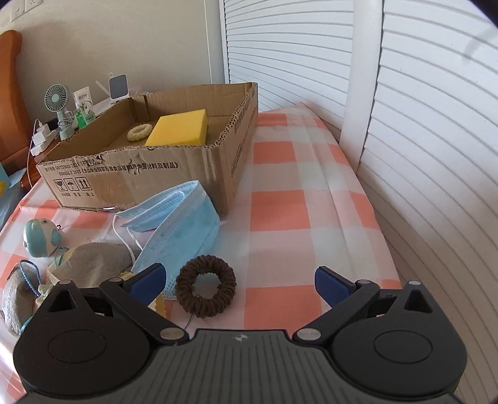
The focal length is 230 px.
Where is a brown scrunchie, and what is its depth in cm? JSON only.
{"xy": [204, 307], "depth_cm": 14.8}
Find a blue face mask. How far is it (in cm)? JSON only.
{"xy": [184, 218], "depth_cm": 17.6}
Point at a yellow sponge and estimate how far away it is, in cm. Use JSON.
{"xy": [187, 128], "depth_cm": 26.7}
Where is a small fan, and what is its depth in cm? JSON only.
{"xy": [58, 103], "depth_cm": 55.2}
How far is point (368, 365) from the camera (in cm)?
3.9
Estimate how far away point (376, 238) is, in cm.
19.3
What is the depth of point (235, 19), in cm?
60.0
